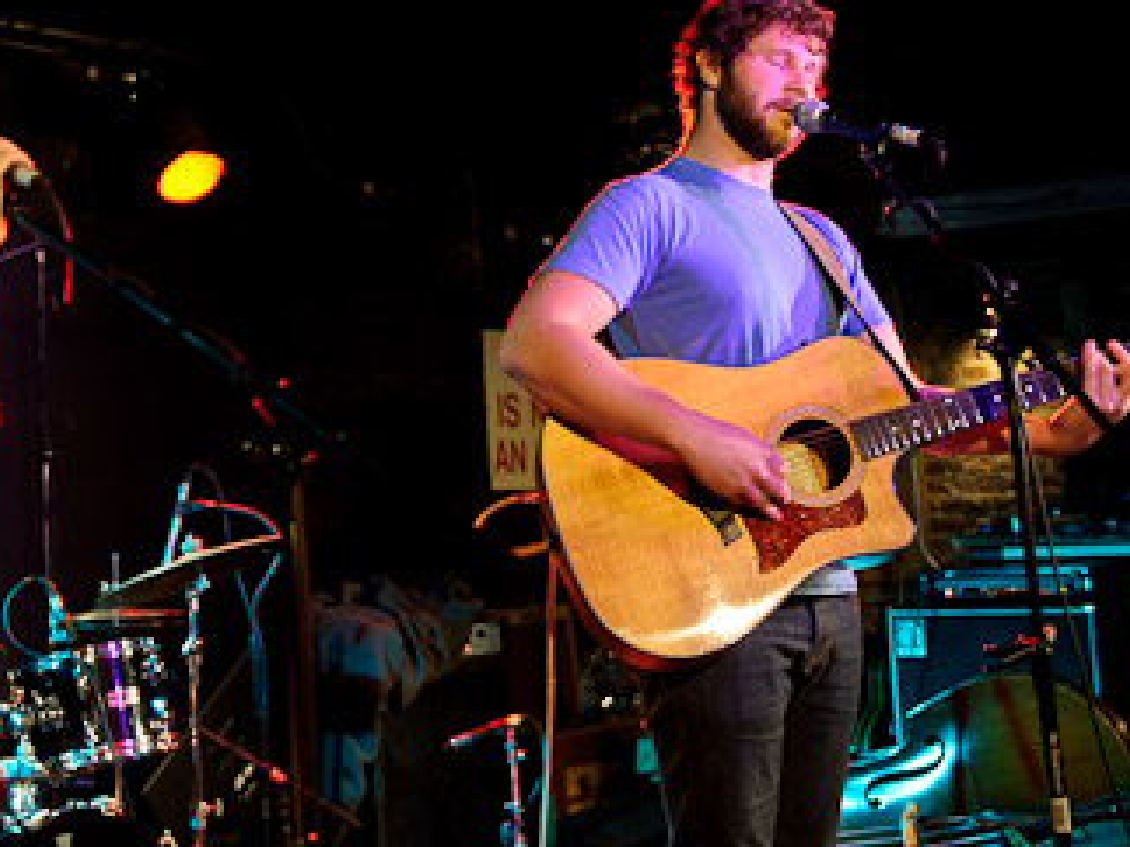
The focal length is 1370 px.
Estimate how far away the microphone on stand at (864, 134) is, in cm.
308.6
